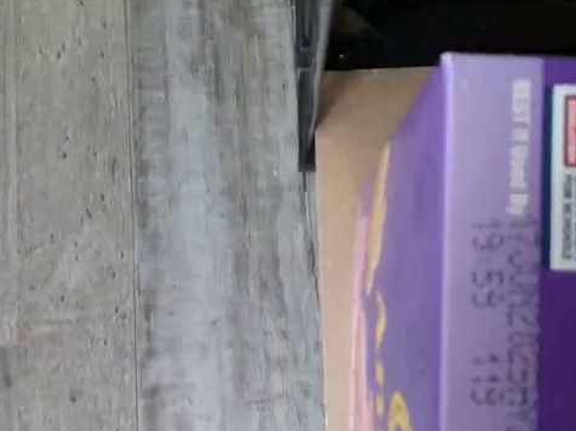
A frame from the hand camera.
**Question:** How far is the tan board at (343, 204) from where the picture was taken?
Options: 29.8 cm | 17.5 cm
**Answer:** 29.8 cm

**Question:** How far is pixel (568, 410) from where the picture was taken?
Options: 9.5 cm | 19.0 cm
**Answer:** 9.5 cm

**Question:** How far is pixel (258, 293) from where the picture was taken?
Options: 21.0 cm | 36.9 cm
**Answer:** 36.9 cm

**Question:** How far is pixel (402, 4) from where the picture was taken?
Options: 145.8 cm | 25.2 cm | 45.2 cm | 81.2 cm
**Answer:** 25.2 cm

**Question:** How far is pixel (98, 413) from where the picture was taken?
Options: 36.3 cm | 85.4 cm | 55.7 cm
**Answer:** 36.3 cm

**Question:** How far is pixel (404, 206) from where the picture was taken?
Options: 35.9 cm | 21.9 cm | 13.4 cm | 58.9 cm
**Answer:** 13.4 cm

